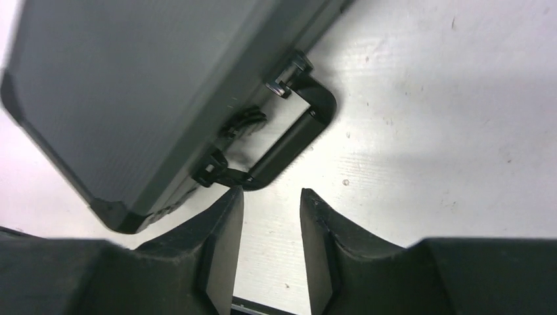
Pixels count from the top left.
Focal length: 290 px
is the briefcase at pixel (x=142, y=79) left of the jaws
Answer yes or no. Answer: yes
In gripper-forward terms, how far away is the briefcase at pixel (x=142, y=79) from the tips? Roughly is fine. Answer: approx. 10 centimeters
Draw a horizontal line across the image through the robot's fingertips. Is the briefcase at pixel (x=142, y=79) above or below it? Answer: above
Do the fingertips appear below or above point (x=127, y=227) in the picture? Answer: above
